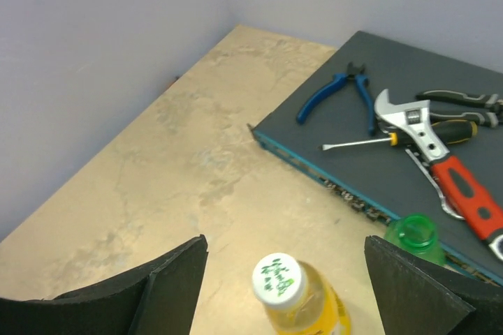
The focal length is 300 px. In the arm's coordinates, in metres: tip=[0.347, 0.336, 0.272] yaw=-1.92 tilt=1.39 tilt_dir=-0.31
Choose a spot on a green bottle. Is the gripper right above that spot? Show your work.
Green bottle: at (413, 234)
Where the gripper would land: (297, 268)
Gap right in the picture ≈ 0.083 m
Gap up in the picture ≈ 0.044 m
Picture right, in the arm's axes = (cos(yaw), sin(yaw)) = (cos(-1.92), sin(-1.92)) = (-0.342, -0.940)
Picture up, in the arm's axes = (-sin(yaw), cos(yaw)) = (0.940, -0.342)
Move = gap right × picture right + gap up × picture up = 0.083 × (-0.342, -0.940) + 0.044 × (0.940, -0.342) = (0.013, -0.093) m
New position = tip + move = (0.347, 0.336) + (0.013, -0.093) = (0.360, 0.243) m
Length of the move = √(0.013² + (-0.093)²) = 0.094 m
Lined up (within 0.02 m)? 0.094 ≥ 0.02, so no
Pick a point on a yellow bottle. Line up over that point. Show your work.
Yellow bottle: at (307, 307)
Where the gripper would land: (297, 268)
Gap right in the picture ≈ 0.001 m
Gap up in the picture ≈ -0.015 m
Picture right, in the arm's axes = (cos(yaw), sin(yaw)) = (cos(-1.92), sin(-1.92)) = (-0.342, -0.940)
Picture up, in the arm's axes = (-sin(yaw), cos(yaw)) = (0.940, -0.342)
Move = gap right × picture right + gap up × picture up = 0.001 × (-0.342, -0.940) + (-0.015) × (0.940, -0.342) = (-0.014, 0.004) m
New position = tip + move = (0.347, 0.336) + (-0.014, 0.004) = (0.333, 0.340) m
Length of the move = √((-0.014)² + 0.004²) = 0.015 m
Already lined up (within 0.02 m)? 0.015 < 0.02, so yes
